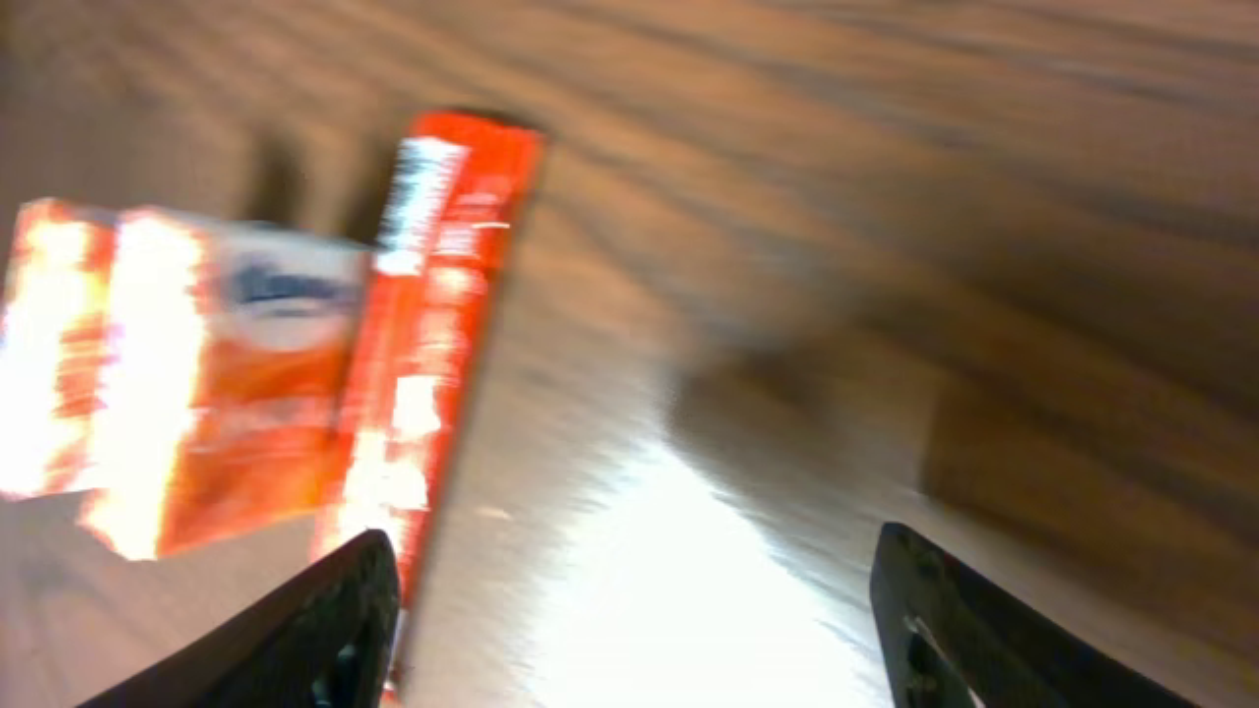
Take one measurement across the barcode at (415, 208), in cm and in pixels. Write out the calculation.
Physical span ~ 3.4 cm
Edge pixels: (397, 274), (436, 137)
Span in pixels = sqrt((436 - 397)**2 + (274 - 137)**2) = 142 px
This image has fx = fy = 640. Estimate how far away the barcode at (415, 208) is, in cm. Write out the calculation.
Depth = focal length * physical span / span in pixels = 640 * 3.4 / 142 = 15.3 cm
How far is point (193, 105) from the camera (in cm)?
21.3
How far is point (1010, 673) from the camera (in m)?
0.06
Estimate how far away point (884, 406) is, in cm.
11.2
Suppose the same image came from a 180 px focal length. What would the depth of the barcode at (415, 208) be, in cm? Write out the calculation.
Depth = focal length * physical span / span in pixels = 180 * 3.4 / 142 = 4.3 cm
